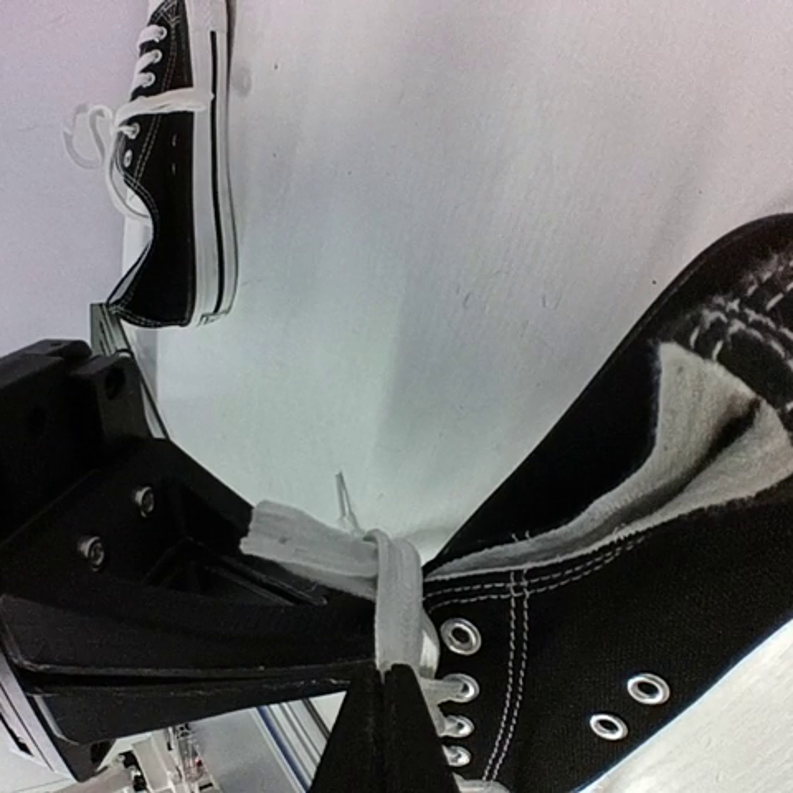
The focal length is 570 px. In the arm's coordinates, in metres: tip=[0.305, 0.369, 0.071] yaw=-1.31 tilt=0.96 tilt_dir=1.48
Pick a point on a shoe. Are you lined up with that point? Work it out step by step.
Shoe: pixel (161, 144)
Going straight down, the gripper lands at: (505, 628)
Offset right in the image ≈ -0.253 m
Offset up in the image ≈ 0.160 m
Image right, in the arm's axes = (cos(yaw), sin(yaw)) = (cos(-1.31), sin(-1.31)) = (0.258, -0.966)
Image up, in the arm's axes = (-sin(yaw), cos(yaw)) = (0.966, 0.258)
Move = offset right · image right + offset up · image up = -0.253 · (0.258, -0.966) + 0.160 · (0.966, 0.258) = (0.089, 0.286) m
New position = tip + move = (0.305, 0.369) + (0.089, 0.286) = (0.394, 0.655) m
Length of the move = √(0.089² + 0.286²) = 0.300 m
Lined up (within 0.02 m)? 0.300 ≥ 0.02, so no
